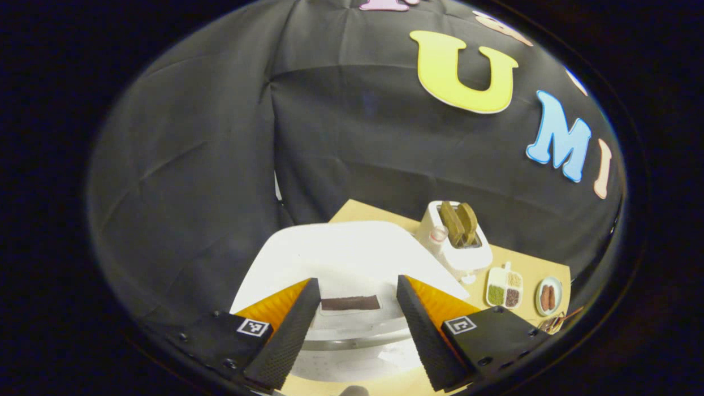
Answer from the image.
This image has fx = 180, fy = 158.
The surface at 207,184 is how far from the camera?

40.1 cm

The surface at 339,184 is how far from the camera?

54.5 cm

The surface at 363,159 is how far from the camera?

47.0 cm

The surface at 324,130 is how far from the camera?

45.9 cm

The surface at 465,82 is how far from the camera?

25.6 cm

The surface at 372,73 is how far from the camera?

32.7 cm

